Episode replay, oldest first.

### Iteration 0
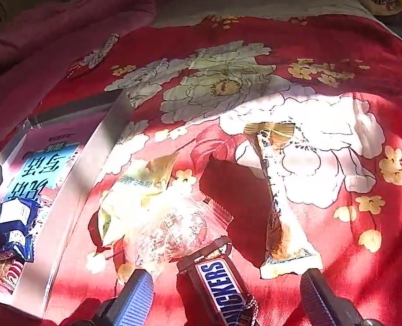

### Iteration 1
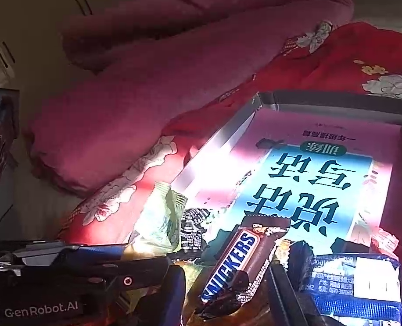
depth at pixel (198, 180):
0.288 m
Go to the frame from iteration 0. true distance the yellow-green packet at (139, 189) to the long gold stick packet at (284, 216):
0.110 m
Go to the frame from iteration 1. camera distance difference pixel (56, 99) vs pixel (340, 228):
0.248 m
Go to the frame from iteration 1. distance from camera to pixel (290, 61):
0.463 m
